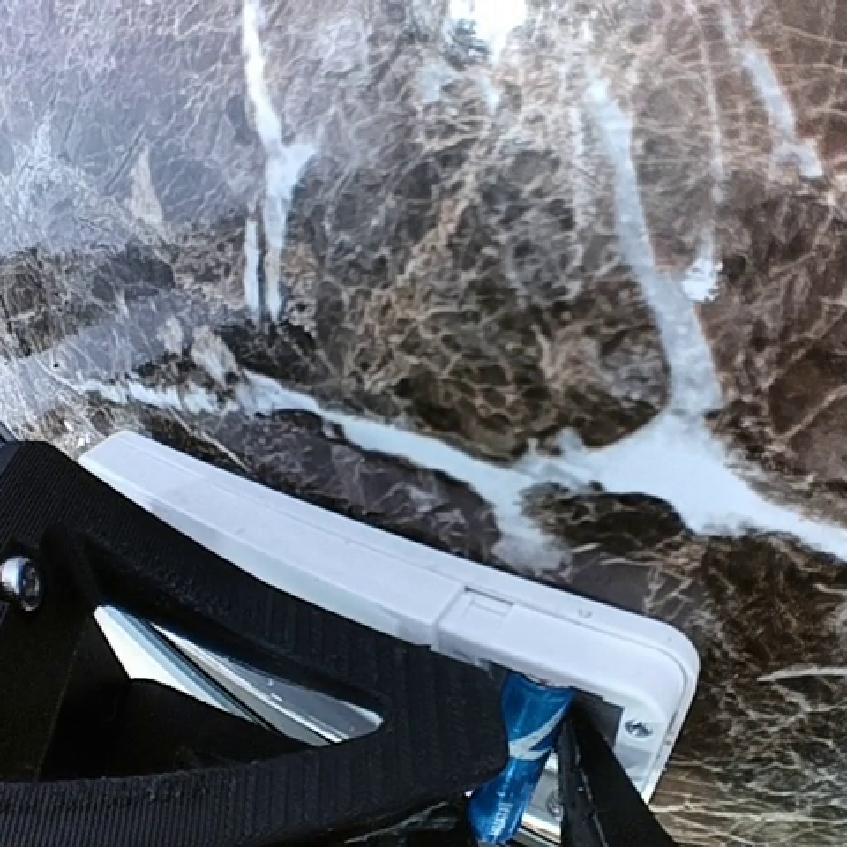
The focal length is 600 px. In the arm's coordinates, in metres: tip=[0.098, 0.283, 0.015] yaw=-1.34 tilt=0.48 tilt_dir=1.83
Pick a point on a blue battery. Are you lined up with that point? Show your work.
Blue battery: pixel (514, 786)
Spot straight below the gripper: (516, 688)
Gap right in the picture: about 0.008 m
Gap up in the picture: about -0.001 m
Picture right, in the arm's axes = (cos(yaw), sin(yaw)) = (cos(-1.34), sin(-1.34)) = (0.229, -0.973)
Picture up, in the arm's axes = (-sin(yaw), cos(yaw)) = (0.973, 0.229)
Move = gap right * picture right + gap up * picture up = 0.008 * (0.229, -0.973) + (-0.001) * (0.973, 0.229) = (0.001, -0.008) m
Goal = tip + move = (0.098, 0.283) + (0.001, -0.008) = (0.099, 0.275) m
Length of the move = sqrt(0.001^2 + (-0.008)^2) = 0.008 m
Lined up (within 0.02 m)? 0.008 < 0.02, so yes
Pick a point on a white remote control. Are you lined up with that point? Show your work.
White remote control: pixel (380, 569)
Spot straight below the gripper: (516, 688)
Gap right in the picture: about -0.019 m
Gap up in the picture: about 0.029 m
Picture right, in the arm's axes = (cos(yaw), sin(yaw)) = (cos(-1.34), sin(-1.34)) = (0.229, -0.973)
Picture up, in the arm's axes = (-sin(yaw), cos(yaw)) = (0.973, 0.229)
Move = gap right * picture right + gap up * picture up = -0.019 * (0.229, -0.973) + 0.029 * (0.973, 0.229) = (0.024, 0.025) m
Goal = tip + move = (0.098, 0.283) + (0.024, 0.025) = (0.122, 0.308) m
Length of the move = sqrt(0.024^2 + 0.025^2) = 0.035 m
Lined up (within 0.02 m)? 0.035 >= 0.02, so no
